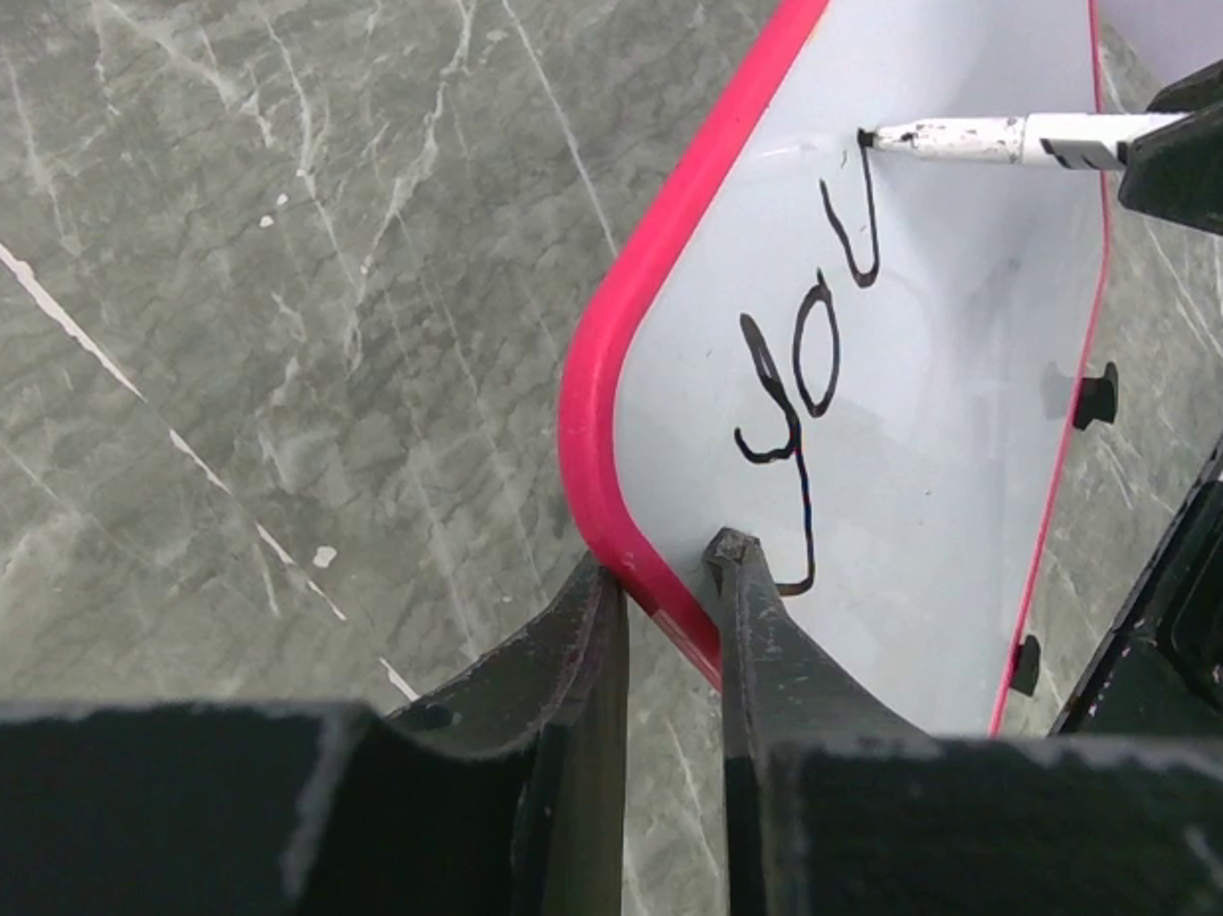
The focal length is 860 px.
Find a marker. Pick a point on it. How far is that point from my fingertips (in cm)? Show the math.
Where the fingertips would meet: at (685, 561), depth ≈ 14.9 cm
Marker: at (1075, 139), depth ≈ 15.5 cm
Forward = object depth - fingertip depth = 15.5 - 14.9 = 0.6 cm
Right of the fingertips ≈ 7.1 cm
Down from the fingertips ≈ -7.6 cm
Total distance = √(forward² + right² + down²) = √(0.6² + 7.1² + (-7.6)²) = 10.4 cm
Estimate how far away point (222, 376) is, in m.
0.279
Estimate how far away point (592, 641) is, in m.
0.098
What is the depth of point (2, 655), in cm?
23.5
